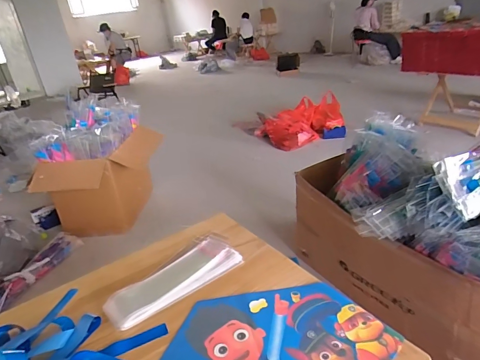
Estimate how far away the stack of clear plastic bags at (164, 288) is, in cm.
99.3
